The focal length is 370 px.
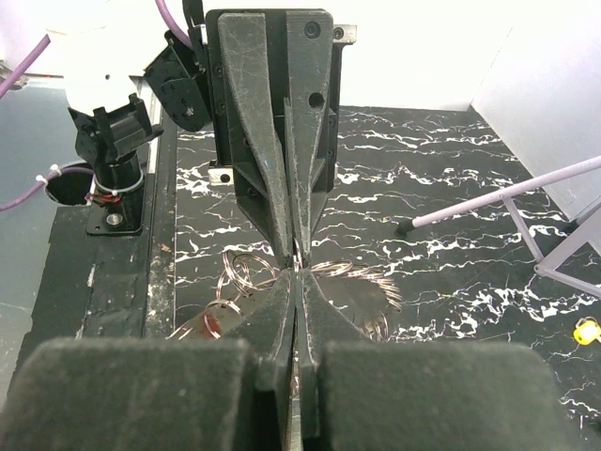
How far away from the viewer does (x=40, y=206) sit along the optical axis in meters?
0.506

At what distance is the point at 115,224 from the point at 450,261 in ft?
1.612

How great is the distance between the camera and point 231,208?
0.561 m

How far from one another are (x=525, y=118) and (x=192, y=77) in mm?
761

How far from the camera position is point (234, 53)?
16.9cm

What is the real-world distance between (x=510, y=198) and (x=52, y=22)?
572 mm

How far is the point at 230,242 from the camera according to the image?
51.9 cm

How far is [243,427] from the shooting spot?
0.122 ft

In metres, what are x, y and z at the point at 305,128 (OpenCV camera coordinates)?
(0.002, -0.047, 0.172)

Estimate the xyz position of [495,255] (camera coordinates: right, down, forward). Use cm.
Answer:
(31.4, 4.2, 59.1)

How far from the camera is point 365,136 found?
2.451 ft

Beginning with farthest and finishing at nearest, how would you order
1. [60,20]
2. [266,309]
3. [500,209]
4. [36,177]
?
[500,209], [36,177], [60,20], [266,309]

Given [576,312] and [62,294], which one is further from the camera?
[576,312]

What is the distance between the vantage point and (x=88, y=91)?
0.409 meters

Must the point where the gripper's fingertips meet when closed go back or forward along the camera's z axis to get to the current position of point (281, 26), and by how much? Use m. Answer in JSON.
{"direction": "forward", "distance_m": 0.021}

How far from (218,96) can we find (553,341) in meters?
0.545

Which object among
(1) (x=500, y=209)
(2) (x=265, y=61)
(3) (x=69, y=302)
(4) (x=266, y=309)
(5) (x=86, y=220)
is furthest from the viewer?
(1) (x=500, y=209)

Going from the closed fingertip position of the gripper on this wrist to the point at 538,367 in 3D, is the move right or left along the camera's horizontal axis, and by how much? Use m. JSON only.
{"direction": "right", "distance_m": 0.022}

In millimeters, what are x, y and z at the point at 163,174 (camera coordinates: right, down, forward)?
(-220, -88, 589)

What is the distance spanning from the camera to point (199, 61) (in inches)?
11.01

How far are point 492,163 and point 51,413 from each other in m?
0.857

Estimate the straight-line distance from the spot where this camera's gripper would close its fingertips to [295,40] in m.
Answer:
0.110

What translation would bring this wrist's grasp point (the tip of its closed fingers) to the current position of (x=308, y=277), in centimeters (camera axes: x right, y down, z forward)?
(0.4, -0.2, -1.7)

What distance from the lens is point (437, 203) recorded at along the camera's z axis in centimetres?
64.8

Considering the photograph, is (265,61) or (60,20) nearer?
(265,61)

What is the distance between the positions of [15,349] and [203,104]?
0.330 meters

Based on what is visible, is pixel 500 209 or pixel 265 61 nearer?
pixel 265 61
